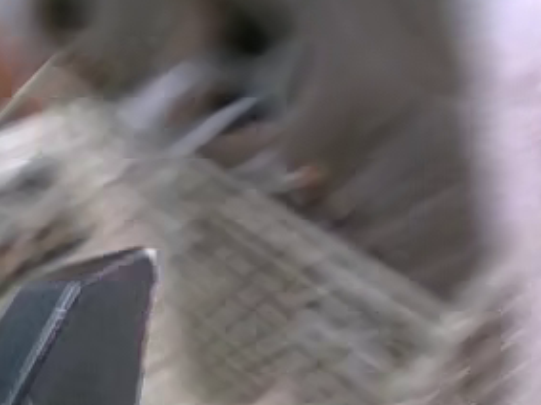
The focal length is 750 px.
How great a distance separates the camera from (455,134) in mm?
176

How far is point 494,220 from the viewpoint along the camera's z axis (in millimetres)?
183

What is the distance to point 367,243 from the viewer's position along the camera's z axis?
0.20m

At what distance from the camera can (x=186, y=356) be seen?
304 mm

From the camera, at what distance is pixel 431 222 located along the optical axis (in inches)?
7.45

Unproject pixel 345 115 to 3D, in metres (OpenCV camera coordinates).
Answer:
(0.018, -0.021, 0.180)

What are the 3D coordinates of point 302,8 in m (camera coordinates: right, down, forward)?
(0.007, -0.043, 0.168)

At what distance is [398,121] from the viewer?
180 mm

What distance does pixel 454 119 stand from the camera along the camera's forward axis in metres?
0.17

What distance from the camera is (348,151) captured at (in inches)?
7.31

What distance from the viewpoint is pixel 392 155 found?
184 millimetres
